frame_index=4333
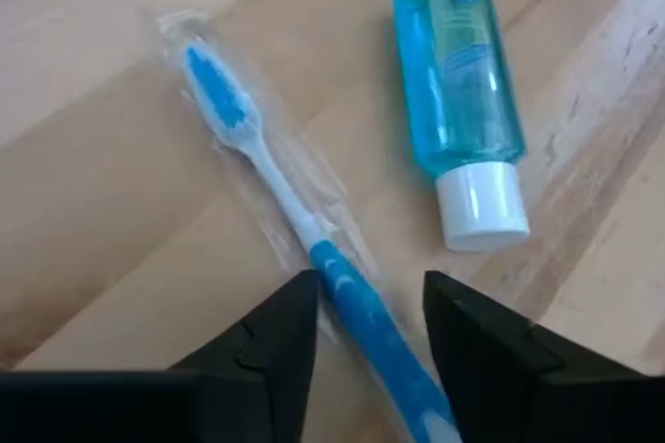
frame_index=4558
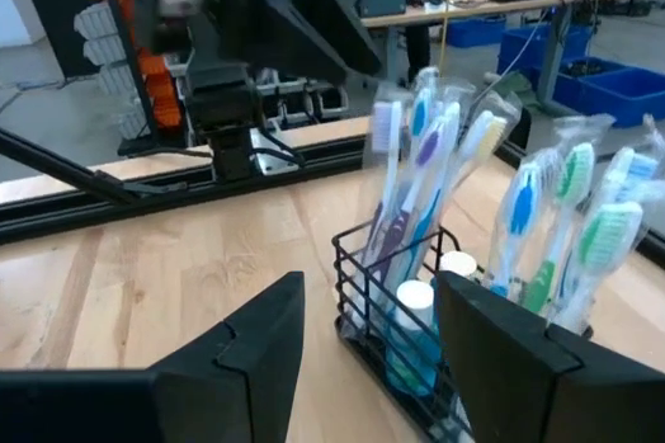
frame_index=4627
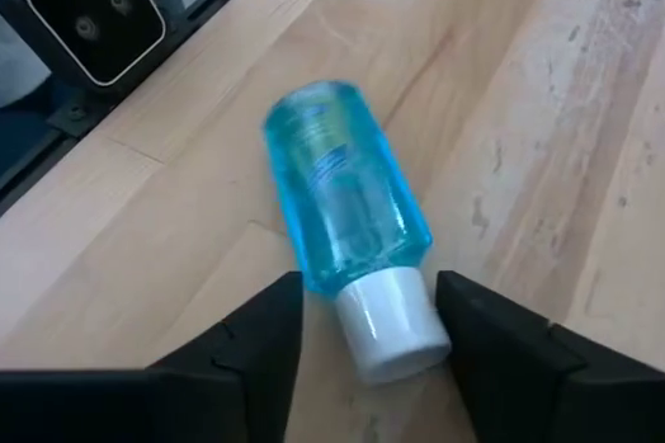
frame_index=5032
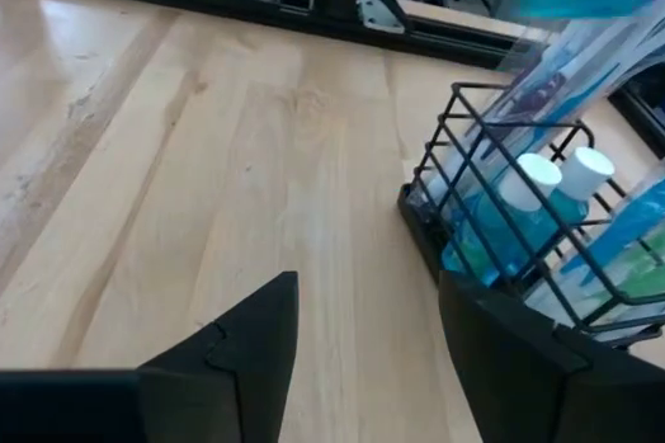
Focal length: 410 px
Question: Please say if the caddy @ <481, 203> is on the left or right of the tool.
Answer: right

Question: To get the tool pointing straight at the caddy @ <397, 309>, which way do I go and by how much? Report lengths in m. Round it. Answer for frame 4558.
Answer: right: 0.03 m, down: 0.08 m

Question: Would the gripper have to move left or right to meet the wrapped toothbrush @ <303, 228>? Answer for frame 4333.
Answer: left

